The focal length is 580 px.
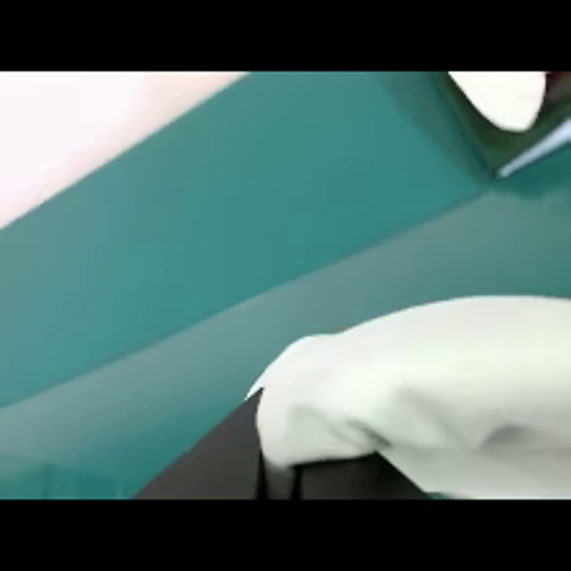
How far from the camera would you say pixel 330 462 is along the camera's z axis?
0.12 m

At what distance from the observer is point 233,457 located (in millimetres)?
122

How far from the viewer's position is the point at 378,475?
0.11 meters

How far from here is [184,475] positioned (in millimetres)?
114

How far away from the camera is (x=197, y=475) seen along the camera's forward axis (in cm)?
11.3

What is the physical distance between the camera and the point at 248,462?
12.5 cm

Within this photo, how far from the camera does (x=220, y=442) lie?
0.422ft

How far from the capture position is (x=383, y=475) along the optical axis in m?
0.11

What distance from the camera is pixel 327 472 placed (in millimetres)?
119
